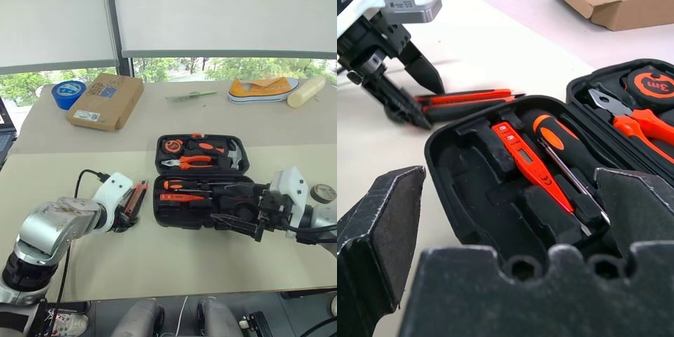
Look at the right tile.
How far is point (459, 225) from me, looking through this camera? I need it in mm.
Its depth is about 187mm.

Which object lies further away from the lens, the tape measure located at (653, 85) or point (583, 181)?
The tape measure located at (653, 85) is deeper.

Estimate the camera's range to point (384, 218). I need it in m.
The depth is 0.064m.

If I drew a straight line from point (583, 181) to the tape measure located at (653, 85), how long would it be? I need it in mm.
Looks like 150mm.

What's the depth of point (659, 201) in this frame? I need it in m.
Roughly 0.068m from the viewpoint.

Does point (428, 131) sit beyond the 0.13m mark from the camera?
Yes

